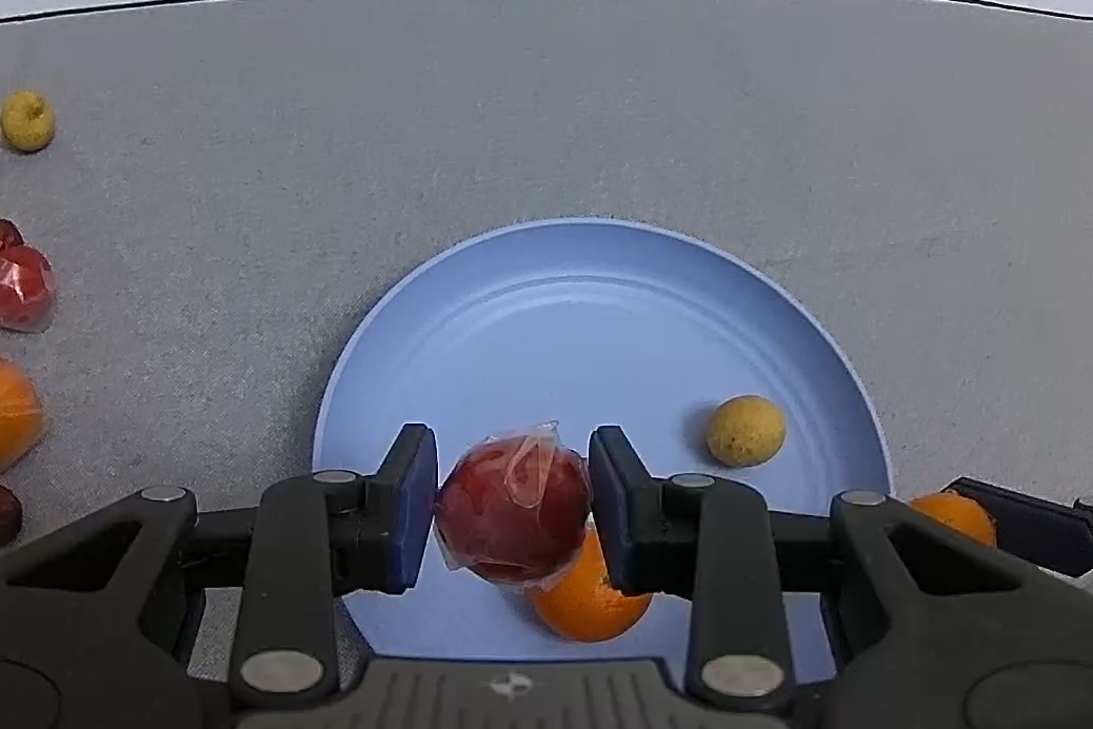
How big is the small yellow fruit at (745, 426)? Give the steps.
Actual span ≈ 2.5 cm
Endpoints: (745, 395), (745, 466)
Span in pixels = 466 − 395 = 71 px
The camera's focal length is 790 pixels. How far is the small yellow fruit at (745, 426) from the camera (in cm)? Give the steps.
Depth = focal length × actual span ÷ span in pixels = 790 × 2.5 ÷ 71 = 27.8 cm
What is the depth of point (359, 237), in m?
0.31
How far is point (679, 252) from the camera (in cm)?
30.3
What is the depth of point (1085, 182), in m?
0.42
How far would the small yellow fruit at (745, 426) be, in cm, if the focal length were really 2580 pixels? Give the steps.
Depth = focal length × actual span ÷ span in pixels = 2580 × 2.5 ÷ 71 = 90.8 cm
